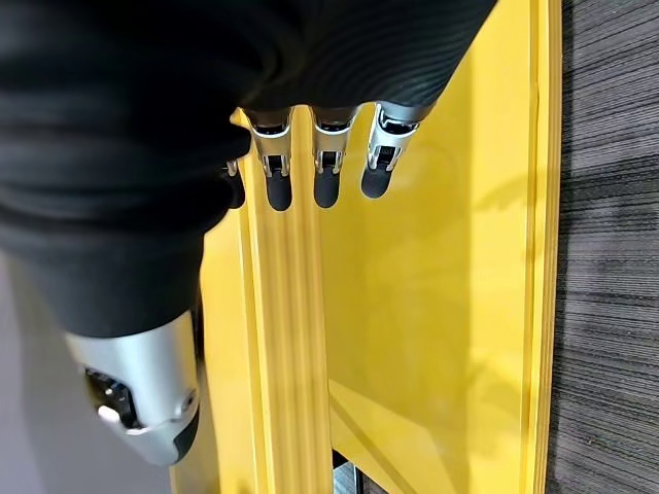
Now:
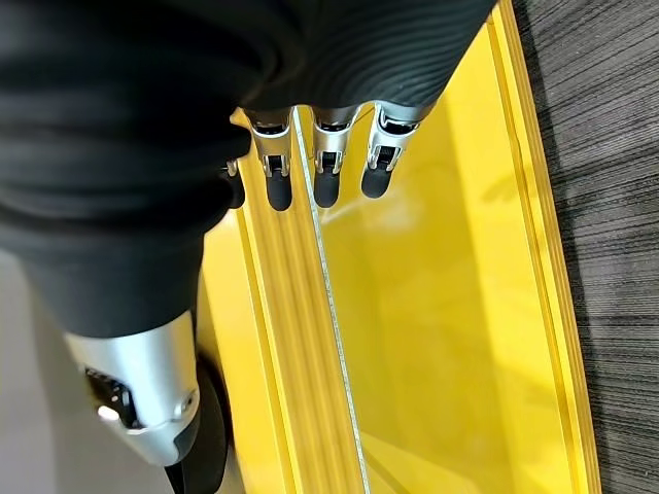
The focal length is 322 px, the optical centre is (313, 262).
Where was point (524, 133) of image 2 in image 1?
[545, 85]
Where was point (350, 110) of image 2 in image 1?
on the gripper
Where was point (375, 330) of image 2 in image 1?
[356, 284]
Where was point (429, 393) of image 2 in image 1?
[401, 347]
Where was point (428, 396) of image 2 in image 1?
[399, 350]
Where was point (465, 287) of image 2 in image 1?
[454, 246]
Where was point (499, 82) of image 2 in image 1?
[529, 26]
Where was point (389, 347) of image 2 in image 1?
[368, 301]
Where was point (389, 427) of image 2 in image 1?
[357, 376]
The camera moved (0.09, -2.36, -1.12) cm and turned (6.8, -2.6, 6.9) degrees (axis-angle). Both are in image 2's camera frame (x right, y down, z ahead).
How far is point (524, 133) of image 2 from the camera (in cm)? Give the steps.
Match in image 1: (545, 85)
Lens distortion: small
With the camera's turn undone = (545, 85) rotated by (-6.8, 2.6, -6.9) degrees = (532, 101)
Parallax in y = 101 - 133 = -32 px
Pixels from centre = 101 - 262 = -161 px
Depth = (focal length × move down - pixels from centre × move ahead) / parallax = (322 × (-2.36) - (-161) × (-1.12)) / (-32) = (-759.92 - 180.32) / (-32) = -940.24 / (-32) = 29.4 cm
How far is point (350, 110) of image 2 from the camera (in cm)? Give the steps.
Match in image 1: it moves with the camera, so can't triangulate
Depth ≈ 10.2 cm
